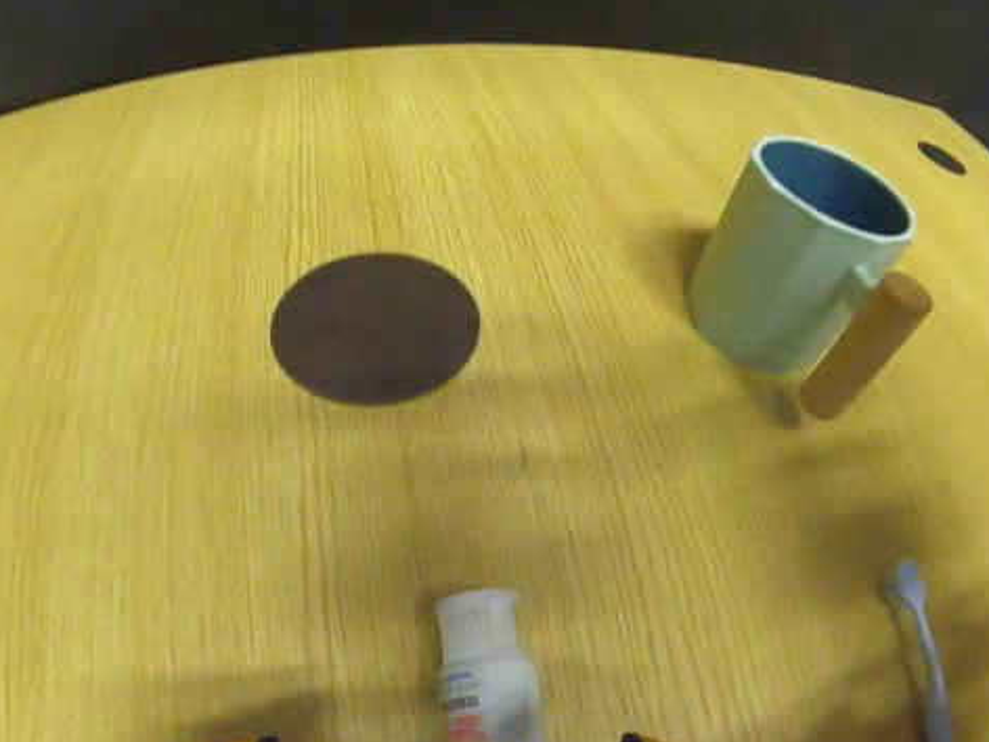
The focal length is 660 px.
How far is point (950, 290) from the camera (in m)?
0.32
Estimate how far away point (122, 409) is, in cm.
25.0
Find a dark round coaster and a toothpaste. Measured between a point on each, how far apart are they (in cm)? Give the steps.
Dark round coaster: pixel (378, 309), depth ≈ 27.8 cm
Toothpaste: pixel (480, 696), depth ≈ 18.6 cm
Offset in the image plane ≈ 16.0 cm
Depth offset = 27.8 - 18.6 = 9.2 cm
Straight-line distance = √(offset in the image plane² + depth offset²) = √(16.0² + 9.2²) = 18.5 cm
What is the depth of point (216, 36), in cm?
34.9
